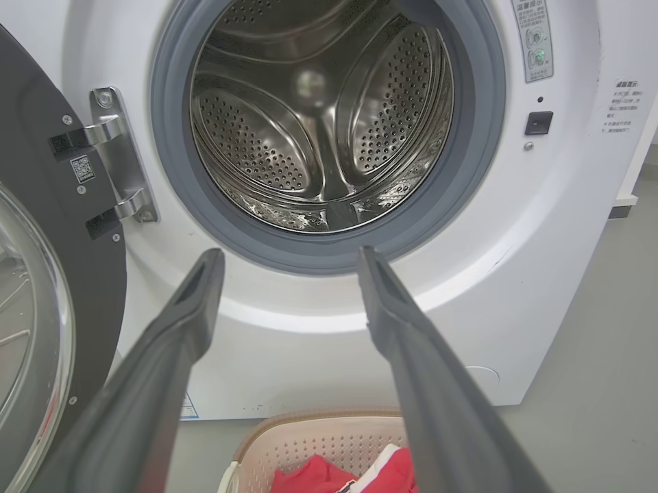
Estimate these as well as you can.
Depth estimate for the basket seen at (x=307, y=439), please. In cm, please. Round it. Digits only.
46
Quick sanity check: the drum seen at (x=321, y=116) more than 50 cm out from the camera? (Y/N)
Y.
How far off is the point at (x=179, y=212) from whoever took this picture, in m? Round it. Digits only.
0.37
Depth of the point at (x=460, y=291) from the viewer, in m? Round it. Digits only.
0.43
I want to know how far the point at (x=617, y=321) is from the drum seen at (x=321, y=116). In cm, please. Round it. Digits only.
76
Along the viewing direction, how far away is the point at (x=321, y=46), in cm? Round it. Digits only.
62
